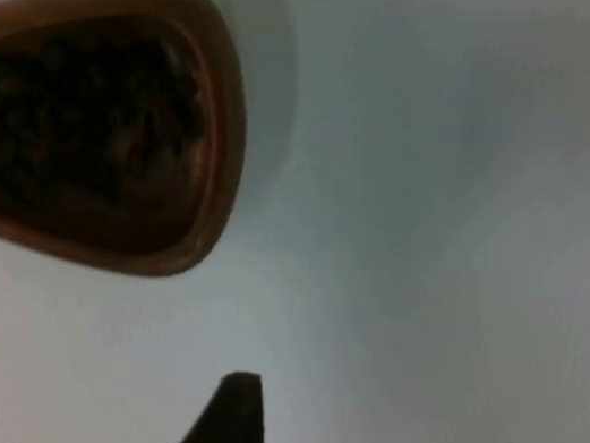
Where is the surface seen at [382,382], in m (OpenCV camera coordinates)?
(0.028, 0.052, 0.221)

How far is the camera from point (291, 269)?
0.21 meters

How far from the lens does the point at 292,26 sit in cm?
19.6

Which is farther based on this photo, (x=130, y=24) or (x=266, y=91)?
(x=266, y=91)

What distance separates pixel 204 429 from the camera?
3.79 inches

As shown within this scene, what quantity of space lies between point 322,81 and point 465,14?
4.5 cm

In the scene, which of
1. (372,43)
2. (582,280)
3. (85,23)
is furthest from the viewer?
(582,280)

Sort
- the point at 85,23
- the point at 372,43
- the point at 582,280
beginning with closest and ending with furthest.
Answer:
the point at 85,23
the point at 372,43
the point at 582,280

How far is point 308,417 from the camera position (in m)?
0.22

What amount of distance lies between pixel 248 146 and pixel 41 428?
0.11 meters

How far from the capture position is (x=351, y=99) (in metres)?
0.20

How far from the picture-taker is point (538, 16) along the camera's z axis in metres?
0.20

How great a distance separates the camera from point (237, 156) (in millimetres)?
178

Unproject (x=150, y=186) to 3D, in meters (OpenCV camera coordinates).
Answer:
(-0.040, -0.010, 0.190)

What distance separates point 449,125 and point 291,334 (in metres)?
0.08

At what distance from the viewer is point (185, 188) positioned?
0.609ft

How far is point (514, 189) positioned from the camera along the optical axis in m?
0.21

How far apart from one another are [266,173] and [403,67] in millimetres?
50

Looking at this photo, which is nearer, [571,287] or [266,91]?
[266,91]

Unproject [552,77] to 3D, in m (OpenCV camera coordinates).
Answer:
(0.075, -0.042, 0.204)

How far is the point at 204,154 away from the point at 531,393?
0.13 metres

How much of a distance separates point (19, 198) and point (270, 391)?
0.312 feet

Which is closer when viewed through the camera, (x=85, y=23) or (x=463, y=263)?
(x=85, y=23)
